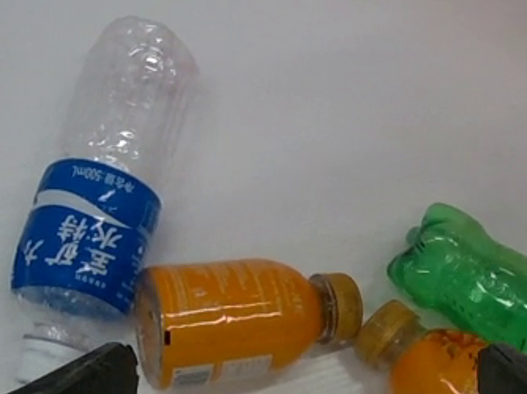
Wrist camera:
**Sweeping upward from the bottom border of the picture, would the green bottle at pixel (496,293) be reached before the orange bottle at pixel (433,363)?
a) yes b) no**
b)

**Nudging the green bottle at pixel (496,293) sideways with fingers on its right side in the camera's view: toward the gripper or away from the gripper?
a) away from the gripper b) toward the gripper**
b)

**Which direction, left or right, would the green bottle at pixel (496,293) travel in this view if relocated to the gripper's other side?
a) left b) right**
a)

